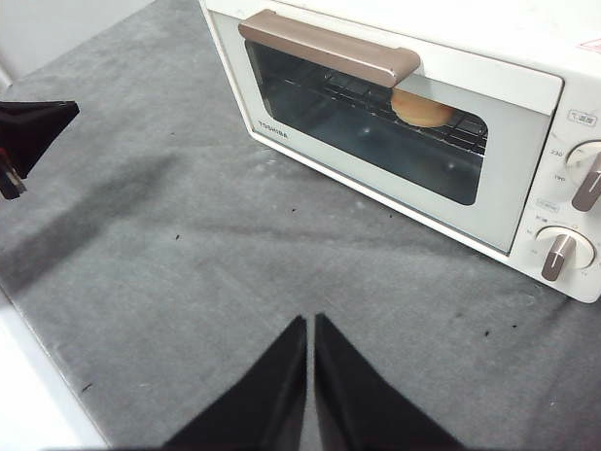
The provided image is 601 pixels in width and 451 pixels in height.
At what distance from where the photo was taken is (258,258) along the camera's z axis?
0.431 metres

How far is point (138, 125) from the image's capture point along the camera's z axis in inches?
23.77

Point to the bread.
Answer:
(421, 108)

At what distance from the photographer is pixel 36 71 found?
755mm

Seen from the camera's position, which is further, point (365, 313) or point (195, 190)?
point (195, 190)

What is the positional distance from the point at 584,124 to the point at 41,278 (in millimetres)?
494

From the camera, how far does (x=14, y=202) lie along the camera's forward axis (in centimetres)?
55.1

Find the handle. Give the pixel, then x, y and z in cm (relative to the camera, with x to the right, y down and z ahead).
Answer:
[329, 49], at (1.8, -11.2, 27.8)

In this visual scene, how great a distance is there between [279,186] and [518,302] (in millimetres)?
262

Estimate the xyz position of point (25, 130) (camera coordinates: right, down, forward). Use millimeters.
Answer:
(-243, -84, 394)

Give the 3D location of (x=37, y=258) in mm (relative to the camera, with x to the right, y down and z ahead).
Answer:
(-287, 36, 486)

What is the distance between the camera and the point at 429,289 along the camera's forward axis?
0.377 metres

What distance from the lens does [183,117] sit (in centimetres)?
59.8

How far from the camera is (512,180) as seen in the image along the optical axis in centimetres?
28.1

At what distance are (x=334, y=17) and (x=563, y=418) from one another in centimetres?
31.2

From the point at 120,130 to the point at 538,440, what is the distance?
0.581 meters

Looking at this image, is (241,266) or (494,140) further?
(241,266)

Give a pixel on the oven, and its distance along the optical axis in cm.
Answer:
(399, 119), 34.6 cm

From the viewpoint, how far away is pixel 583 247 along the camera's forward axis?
27.6 cm

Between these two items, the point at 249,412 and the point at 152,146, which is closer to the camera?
the point at 249,412
